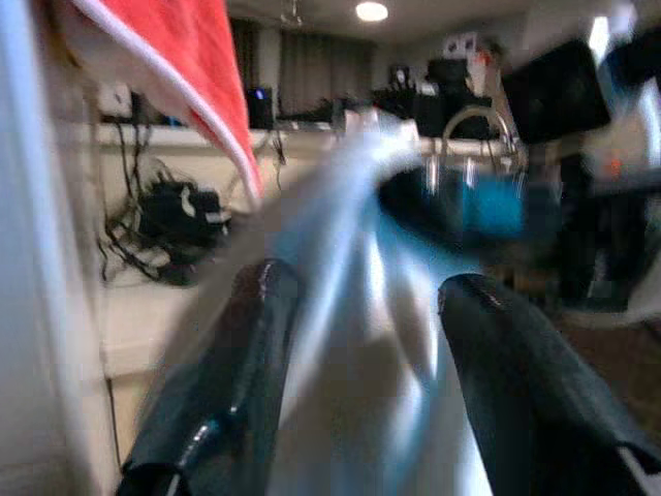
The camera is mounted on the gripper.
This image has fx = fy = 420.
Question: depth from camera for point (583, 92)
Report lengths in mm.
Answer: around 165 millimeters

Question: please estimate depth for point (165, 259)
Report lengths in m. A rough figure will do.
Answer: around 0.73 meters

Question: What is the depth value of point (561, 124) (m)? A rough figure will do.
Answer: around 0.17 meters

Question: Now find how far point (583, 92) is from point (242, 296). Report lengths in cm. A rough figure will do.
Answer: around 16 centimeters

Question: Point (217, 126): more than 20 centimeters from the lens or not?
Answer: yes

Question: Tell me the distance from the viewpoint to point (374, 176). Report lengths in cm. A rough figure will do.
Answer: around 12 centimeters

